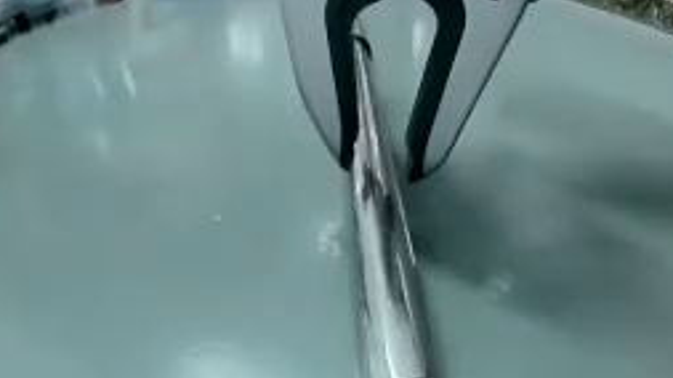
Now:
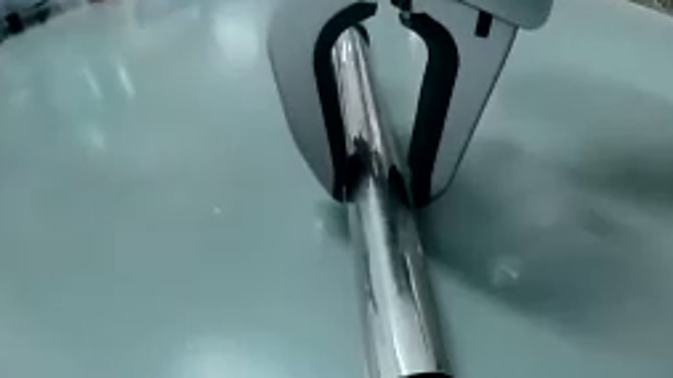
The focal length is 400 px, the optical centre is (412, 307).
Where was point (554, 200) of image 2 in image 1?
[552, 214]
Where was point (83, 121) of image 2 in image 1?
[88, 123]
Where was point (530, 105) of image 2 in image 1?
[532, 116]
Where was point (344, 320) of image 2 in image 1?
[338, 329]
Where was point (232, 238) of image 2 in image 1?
[234, 243]
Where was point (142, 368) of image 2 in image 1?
[142, 369]
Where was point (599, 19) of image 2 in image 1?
[600, 36]
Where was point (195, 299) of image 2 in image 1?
[196, 302]
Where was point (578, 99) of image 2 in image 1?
[577, 114]
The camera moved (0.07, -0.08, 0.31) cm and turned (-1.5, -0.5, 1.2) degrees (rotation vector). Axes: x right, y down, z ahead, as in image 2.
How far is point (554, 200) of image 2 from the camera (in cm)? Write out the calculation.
In image 1: (552, 214)
Lens distortion: small
Without the rotation = (552, 214) rotated by (1.5, 0.5, -1.2) degrees = (555, 200)
Parallax in x = 555 − 554 = 1 px, too small to triangulate
Depth by eye ≈ 24.1 cm
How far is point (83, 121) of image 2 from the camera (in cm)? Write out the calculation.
In image 1: (88, 123)
Lens distortion: too large to triangulate
Depth by eye ≈ 29.7 cm
